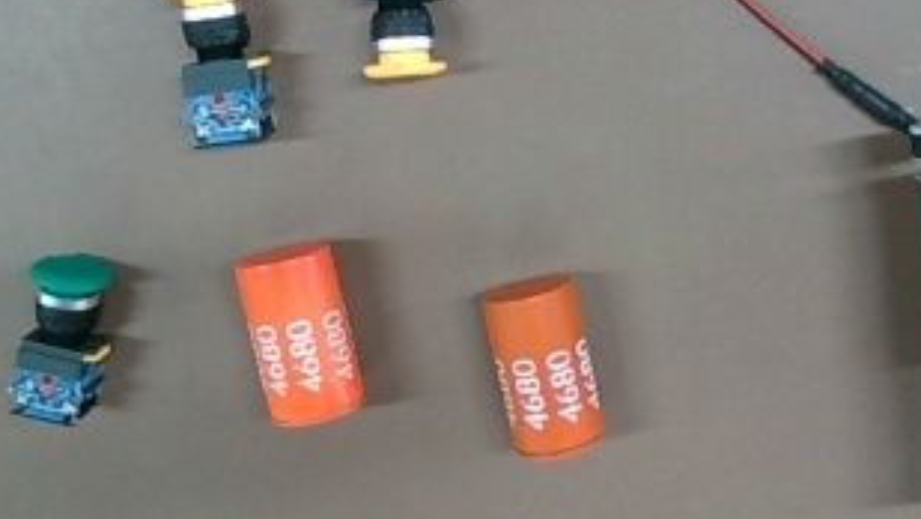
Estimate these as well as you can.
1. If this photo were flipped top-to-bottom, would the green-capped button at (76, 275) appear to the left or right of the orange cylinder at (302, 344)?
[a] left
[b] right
[a] left
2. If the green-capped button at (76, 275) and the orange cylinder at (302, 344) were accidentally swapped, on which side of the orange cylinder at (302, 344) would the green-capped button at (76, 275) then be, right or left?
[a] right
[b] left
[a] right
